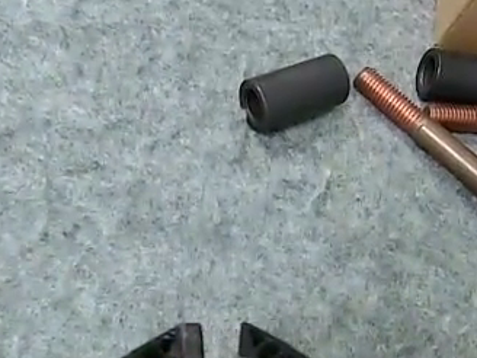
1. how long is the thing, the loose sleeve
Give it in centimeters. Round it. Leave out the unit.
4
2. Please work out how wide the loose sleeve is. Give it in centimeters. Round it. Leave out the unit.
2
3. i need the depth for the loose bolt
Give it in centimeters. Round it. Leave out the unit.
23
